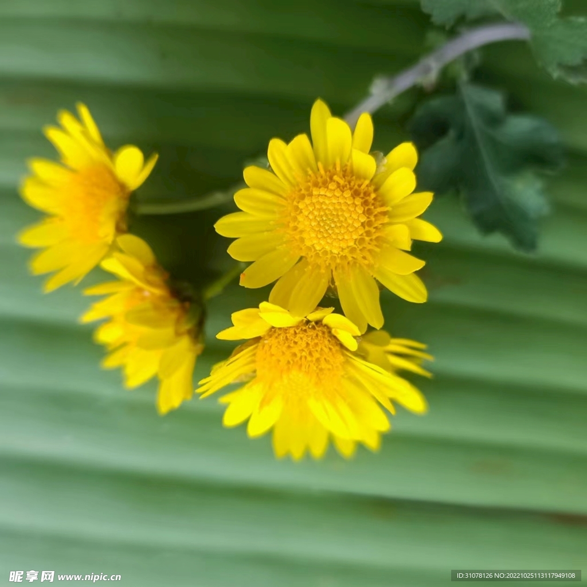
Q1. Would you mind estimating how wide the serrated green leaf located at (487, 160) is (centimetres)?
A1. About 1.7 centimetres

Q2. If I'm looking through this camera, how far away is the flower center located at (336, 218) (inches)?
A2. About 3.7 inches

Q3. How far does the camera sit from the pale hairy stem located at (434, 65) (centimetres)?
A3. About 10.5 centimetres

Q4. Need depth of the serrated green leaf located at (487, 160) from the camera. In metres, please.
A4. About 0.110 metres

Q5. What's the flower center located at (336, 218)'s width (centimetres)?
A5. About 1.2 centimetres

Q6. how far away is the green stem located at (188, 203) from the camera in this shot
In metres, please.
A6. About 0.110 metres

